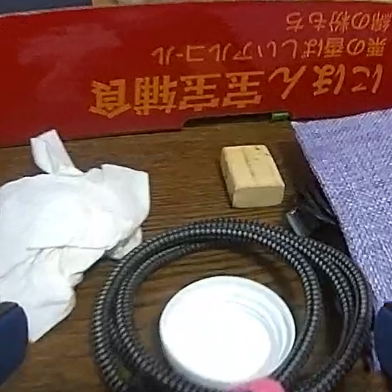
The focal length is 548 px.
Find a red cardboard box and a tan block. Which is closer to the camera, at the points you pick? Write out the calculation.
Red cardboard box: pixel (208, 83), depth ≈ 26.4 cm
Tan block: pixel (253, 175), depth ≈ 23.2 cm
Compare the depths: 23.2 < 26.4
Closer to the camera: tan block
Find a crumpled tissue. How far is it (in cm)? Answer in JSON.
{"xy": [61, 224], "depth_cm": 19.0}
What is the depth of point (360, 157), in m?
0.224
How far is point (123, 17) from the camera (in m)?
0.232
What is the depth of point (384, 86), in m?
0.289
